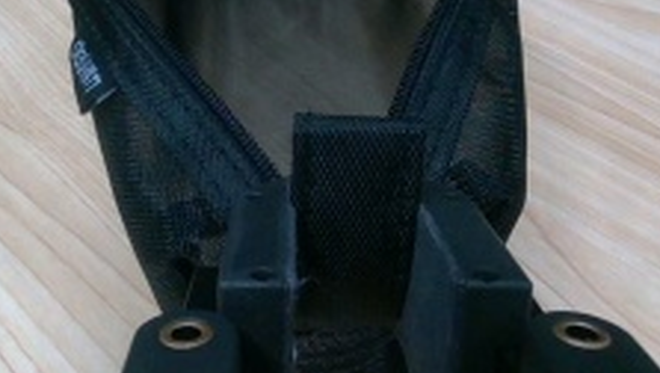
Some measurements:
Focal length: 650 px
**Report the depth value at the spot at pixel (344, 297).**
9.6 cm

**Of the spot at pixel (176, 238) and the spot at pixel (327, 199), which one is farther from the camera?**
the spot at pixel (176, 238)

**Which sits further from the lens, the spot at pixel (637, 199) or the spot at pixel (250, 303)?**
the spot at pixel (637, 199)

